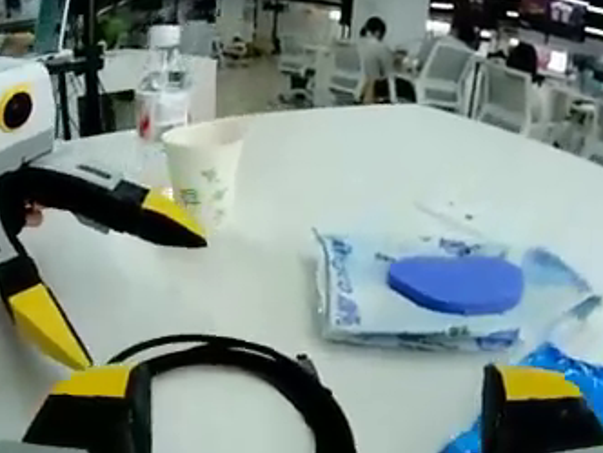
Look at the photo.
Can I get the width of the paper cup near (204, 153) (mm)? About 57 mm.
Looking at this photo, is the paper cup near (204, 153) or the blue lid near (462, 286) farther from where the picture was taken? The paper cup.
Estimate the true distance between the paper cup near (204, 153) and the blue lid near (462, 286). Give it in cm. About 21.6 cm.
